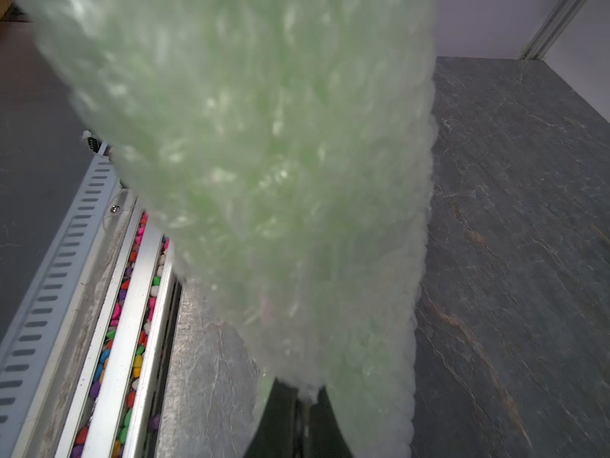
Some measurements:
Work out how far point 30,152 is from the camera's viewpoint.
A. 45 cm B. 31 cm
B.
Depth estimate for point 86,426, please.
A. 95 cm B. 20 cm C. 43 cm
B.
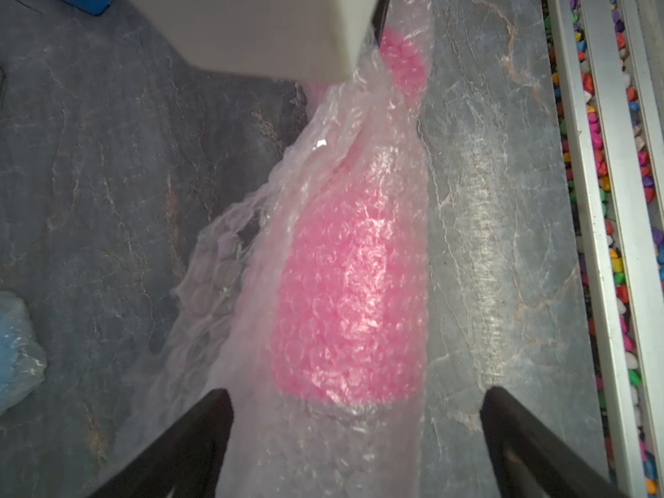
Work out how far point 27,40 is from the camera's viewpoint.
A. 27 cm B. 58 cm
A.
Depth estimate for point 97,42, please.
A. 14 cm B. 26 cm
B.
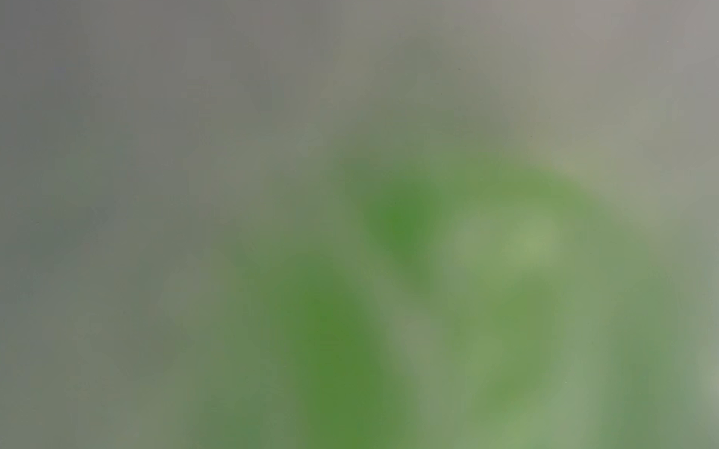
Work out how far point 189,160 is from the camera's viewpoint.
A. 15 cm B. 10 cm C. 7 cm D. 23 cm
B.
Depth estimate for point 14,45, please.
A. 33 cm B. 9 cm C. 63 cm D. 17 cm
B.
